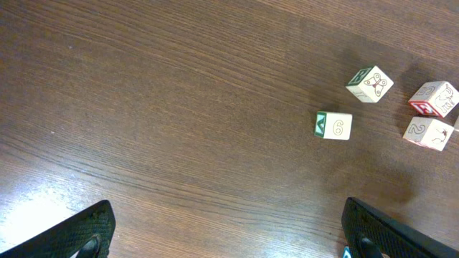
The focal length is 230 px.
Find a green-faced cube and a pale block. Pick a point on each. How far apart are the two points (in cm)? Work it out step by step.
Green-faced cube: pixel (368, 85), depth ~ 26.1 cm
Pale block: pixel (427, 132), depth ~ 27.2 cm
Difference across the image ~ 9.3 cm
Depth difference = 27.2 - 26.1 = 1.1 cm
Straight-line distance = sqrt(difference across the image**2 + depth difference**2) = sqrt(9.3**2 + 1.1**2) = 9.4 cm
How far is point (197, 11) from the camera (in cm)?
27.9
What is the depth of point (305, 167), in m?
0.30
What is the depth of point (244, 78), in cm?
28.9
